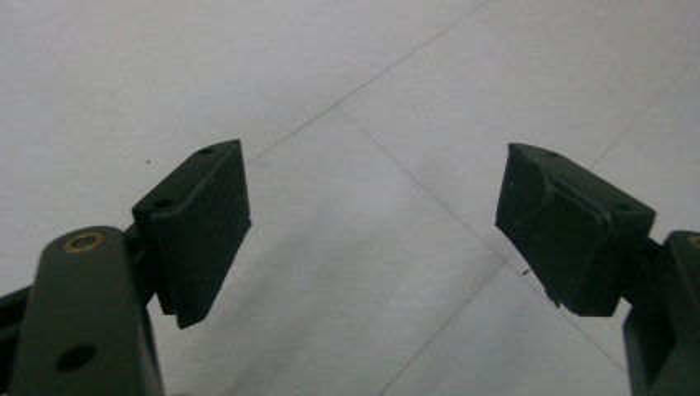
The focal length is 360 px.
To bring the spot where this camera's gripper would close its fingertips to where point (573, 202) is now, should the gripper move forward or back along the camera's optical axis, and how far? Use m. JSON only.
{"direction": "back", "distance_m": 0.032}

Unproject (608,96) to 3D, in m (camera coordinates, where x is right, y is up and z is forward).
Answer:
(0.116, 0.046, 0.160)

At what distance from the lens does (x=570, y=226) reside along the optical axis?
77mm

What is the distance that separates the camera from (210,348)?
0.365 feet

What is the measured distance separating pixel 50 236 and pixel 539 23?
23.3 cm

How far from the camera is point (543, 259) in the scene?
0.086 metres

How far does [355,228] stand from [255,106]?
7.0 cm

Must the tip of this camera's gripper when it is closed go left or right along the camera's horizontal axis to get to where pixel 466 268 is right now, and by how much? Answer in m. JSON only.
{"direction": "right", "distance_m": 0.036}

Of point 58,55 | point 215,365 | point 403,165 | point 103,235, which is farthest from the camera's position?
point 58,55

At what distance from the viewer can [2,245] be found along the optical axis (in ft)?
0.408

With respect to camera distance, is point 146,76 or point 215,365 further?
point 146,76

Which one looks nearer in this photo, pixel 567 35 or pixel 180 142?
pixel 180 142

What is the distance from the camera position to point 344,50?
0.558 ft

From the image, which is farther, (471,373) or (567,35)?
(567,35)

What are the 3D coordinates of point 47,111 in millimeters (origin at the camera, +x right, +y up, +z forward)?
(-128, 37, 150)

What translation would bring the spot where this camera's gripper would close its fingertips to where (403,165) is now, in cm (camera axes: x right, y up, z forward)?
(1.7, 0.8, 3.5)

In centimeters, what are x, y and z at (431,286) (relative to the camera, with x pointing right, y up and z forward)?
(2.8, -3.0, 12.2)

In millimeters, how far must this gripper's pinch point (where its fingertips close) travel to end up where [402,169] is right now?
38

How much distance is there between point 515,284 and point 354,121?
0.290 ft

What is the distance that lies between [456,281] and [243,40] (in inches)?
5.70

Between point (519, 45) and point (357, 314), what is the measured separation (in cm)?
14.9

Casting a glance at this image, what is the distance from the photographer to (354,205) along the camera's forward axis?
135 mm

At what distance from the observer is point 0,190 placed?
0.438 feet

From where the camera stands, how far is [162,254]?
7.4cm

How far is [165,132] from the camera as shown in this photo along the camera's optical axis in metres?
0.147

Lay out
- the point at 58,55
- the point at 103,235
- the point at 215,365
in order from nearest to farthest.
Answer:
the point at 103,235 < the point at 215,365 < the point at 58,55
